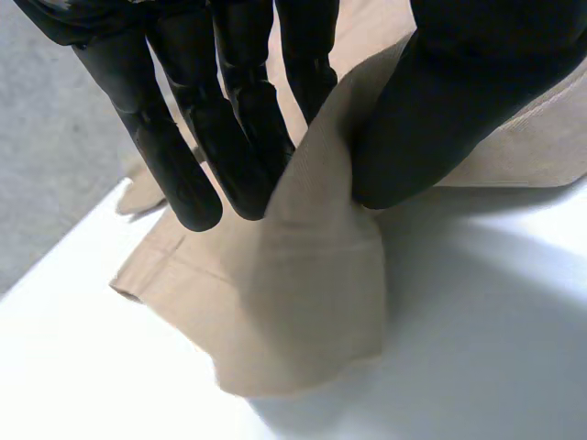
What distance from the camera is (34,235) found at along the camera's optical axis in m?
0.559

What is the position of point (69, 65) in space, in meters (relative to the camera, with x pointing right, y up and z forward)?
(-0.330, 0.232, 0.523)

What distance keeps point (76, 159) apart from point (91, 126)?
57 millimetres

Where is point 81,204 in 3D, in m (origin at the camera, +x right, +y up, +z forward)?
(-0.345, 0.030, 0.578)

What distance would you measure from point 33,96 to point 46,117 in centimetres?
3.1

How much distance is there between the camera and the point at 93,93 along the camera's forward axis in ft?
1.793

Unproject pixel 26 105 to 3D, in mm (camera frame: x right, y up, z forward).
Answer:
(-385, 169, 512)

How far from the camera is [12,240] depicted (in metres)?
0.547

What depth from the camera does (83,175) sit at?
1.868ft

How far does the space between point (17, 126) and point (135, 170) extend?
0.543 feet

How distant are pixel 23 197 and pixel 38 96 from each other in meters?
0.152

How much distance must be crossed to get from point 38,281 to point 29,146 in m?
0.208

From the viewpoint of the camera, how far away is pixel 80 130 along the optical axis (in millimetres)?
551

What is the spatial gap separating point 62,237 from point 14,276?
9.0 cm

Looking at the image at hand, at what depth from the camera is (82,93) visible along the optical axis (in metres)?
0.539

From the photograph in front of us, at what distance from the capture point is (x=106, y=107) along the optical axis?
56.0 cm

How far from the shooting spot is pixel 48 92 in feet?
1.705

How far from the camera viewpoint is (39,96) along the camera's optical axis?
517 mm
